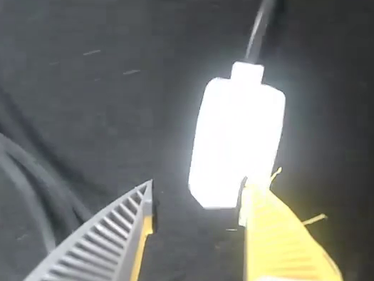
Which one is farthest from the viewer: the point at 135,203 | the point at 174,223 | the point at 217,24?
the point at 174,223

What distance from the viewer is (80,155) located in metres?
0.15

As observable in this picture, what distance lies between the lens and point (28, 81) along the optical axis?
0.14 m

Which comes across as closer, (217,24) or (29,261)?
(217,24)

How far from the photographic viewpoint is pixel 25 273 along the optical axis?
0.17m

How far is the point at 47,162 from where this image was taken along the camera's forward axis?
0.15 meters

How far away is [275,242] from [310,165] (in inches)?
2.49

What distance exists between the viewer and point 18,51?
13.6 cm

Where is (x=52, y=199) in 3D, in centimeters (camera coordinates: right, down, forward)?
(-6.3, 2.8, 15.3)

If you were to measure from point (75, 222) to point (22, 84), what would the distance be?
0.222 feet

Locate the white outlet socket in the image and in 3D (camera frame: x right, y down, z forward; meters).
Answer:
(237, 143), at (0.020, 0.001, 0.129)

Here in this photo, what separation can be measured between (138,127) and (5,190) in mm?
70

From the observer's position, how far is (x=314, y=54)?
134 mm

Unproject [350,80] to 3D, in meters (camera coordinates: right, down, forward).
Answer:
(0.068, -0.025, 0.137)

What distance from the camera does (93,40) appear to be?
0.442 feet

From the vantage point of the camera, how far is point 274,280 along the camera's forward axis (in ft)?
0.25

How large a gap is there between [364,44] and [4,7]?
5.75 inches
